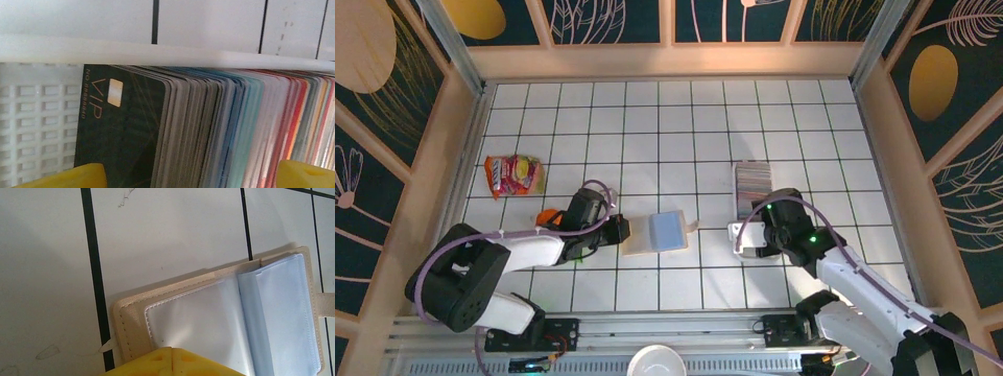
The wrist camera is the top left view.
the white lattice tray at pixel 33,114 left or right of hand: Left
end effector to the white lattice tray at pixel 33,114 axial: 26 millimetres
